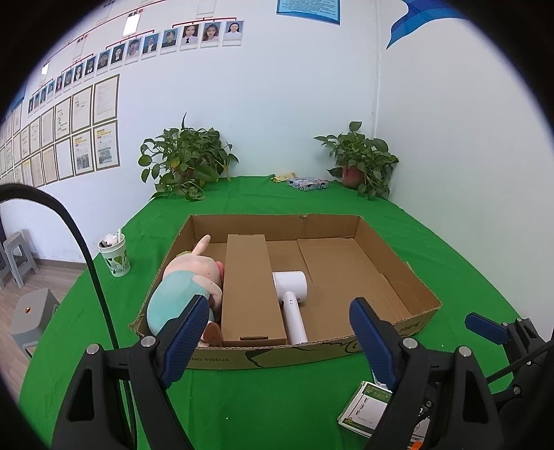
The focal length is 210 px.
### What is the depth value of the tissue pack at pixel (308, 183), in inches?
41 inches

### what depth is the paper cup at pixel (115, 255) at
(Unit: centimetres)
36 centimetres

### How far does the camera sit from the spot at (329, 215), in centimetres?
54 centimetres

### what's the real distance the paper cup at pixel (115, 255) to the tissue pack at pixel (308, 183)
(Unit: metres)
0.90 metres

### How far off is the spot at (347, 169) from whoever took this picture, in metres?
1.13 metres

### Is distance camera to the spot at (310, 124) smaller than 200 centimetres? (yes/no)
yes

